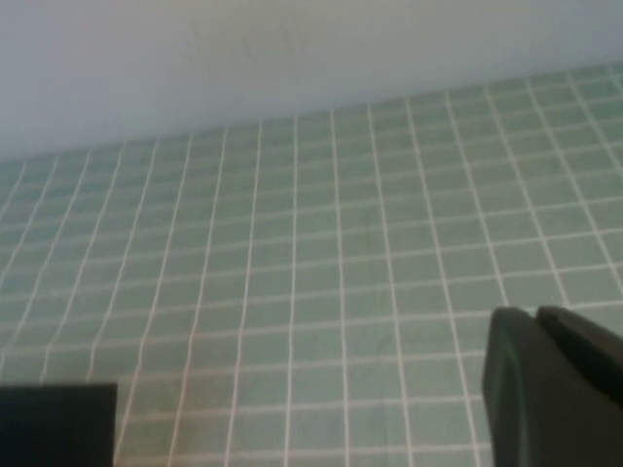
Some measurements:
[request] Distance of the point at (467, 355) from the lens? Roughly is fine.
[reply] ~19 inches
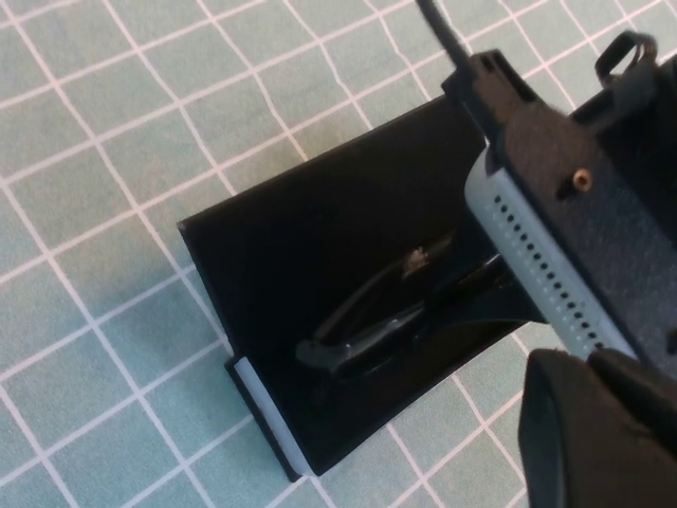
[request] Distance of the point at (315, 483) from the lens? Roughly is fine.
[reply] ~12 inches
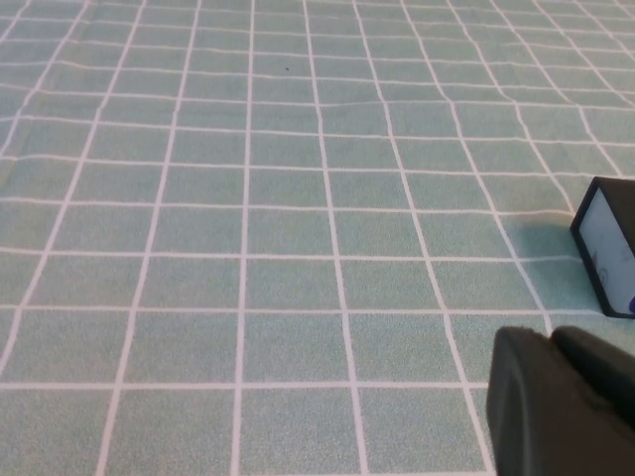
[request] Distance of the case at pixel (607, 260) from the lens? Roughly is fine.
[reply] ~12 inches
